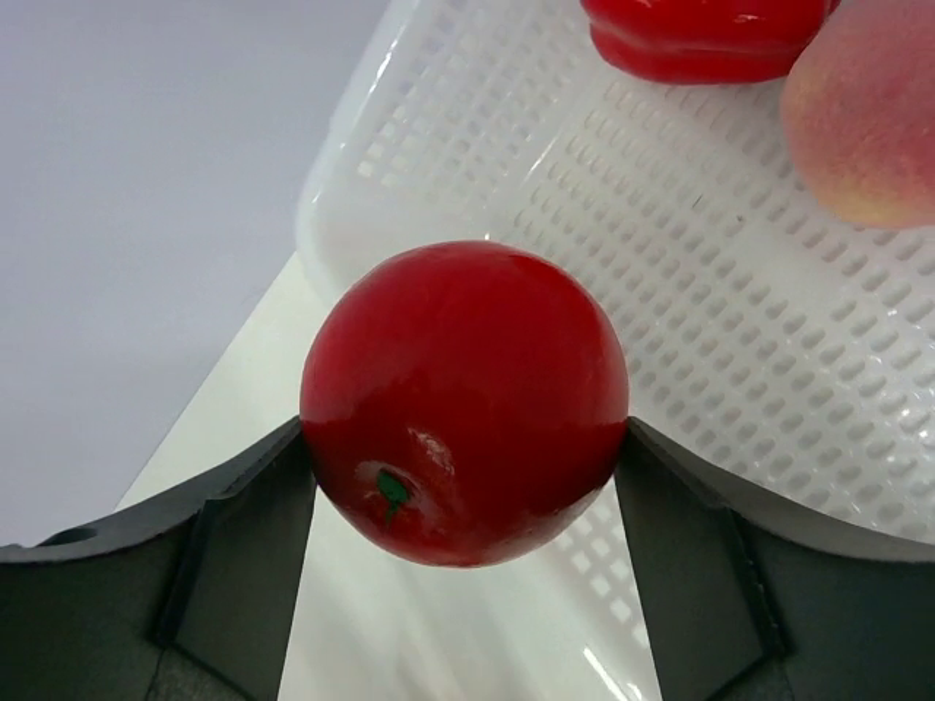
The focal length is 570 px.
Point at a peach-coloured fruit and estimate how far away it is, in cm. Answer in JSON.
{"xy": [858, 95], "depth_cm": 17.3}
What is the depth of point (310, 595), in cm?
43.1
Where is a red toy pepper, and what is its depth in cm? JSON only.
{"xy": [687, 43], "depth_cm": 21.6}
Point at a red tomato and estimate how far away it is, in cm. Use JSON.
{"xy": [465, 390], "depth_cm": 10.7}
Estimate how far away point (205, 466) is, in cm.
51.5
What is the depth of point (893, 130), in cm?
16.8
